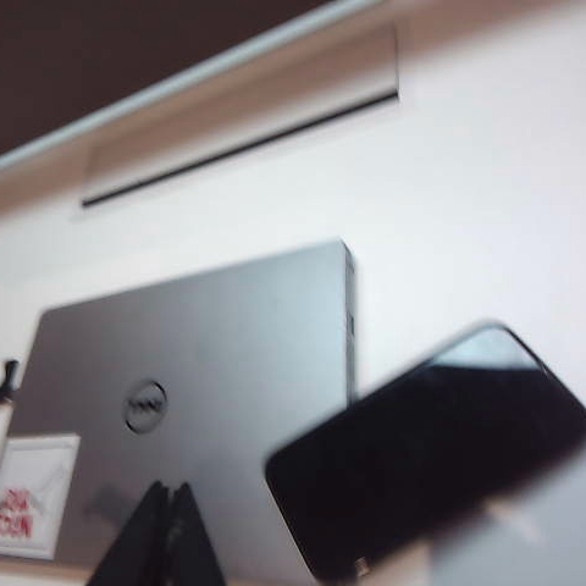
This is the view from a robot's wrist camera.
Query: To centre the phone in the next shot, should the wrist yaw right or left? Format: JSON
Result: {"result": "right"}
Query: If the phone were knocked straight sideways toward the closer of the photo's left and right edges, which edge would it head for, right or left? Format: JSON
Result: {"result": "right"}
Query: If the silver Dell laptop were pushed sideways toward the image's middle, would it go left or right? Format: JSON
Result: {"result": "right"}
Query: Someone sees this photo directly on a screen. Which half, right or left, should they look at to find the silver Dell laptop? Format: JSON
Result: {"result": "left"}
